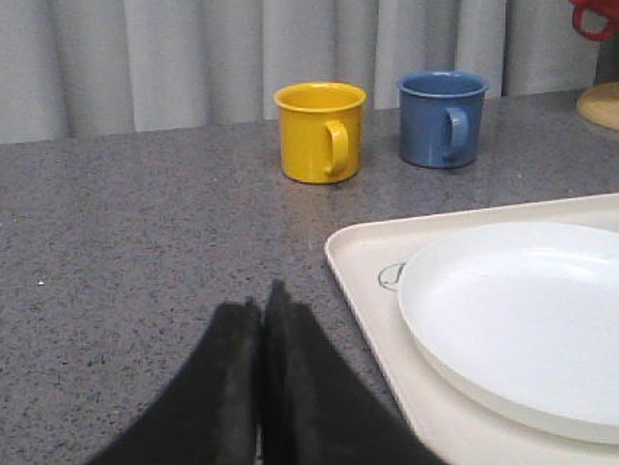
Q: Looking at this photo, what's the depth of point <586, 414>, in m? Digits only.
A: 0.347
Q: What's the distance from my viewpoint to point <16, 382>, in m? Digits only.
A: 0.372
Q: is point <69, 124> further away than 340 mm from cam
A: Yep
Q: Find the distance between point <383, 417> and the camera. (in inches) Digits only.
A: 3.2
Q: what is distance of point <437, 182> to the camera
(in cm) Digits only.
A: 59.2
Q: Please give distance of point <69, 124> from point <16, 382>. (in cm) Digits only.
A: 40.2
